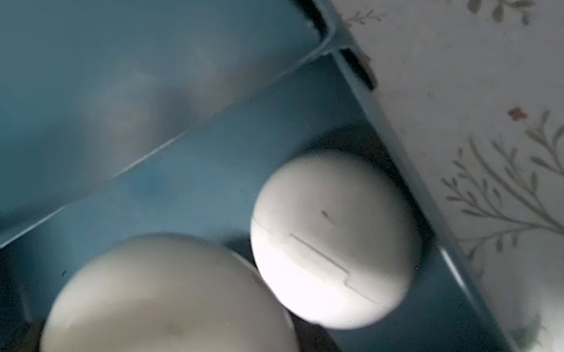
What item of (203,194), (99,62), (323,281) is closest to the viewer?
(99,62)

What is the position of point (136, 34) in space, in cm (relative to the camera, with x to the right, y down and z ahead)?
(-1.7, -1.6, 5.1)

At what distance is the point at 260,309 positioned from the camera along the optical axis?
8.6cm

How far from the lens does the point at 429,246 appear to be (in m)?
0.17

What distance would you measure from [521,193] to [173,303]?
117 mm

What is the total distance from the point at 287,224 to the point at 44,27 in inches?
4.62

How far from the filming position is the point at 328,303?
0.496 ft

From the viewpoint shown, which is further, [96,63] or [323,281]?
[323,281]

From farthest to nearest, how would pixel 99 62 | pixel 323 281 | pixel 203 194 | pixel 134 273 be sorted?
pixel 203 194
pixel 323 281
pixel 134 273
pixel 99 62

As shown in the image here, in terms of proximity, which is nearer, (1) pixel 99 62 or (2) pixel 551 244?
(1) pixel 99 62

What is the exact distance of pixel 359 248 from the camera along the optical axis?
151 mm

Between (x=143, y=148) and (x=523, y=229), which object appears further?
(x=523, y=229)

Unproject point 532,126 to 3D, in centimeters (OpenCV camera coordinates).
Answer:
(7.1, -1.6, 15.7)

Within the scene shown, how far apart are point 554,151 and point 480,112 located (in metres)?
0.02

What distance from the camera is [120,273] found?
0.270ft

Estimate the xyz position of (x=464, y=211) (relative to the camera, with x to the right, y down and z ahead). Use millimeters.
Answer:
(53, 8, 163)

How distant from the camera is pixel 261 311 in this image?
0.09 metres

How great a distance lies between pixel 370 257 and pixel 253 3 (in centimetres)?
10.6

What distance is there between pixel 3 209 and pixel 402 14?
13.8 centimetres

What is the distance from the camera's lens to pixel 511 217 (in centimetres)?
15.9

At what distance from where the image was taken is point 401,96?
0.545 feet

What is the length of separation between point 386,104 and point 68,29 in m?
0.14

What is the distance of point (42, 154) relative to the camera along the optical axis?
2.80 inches
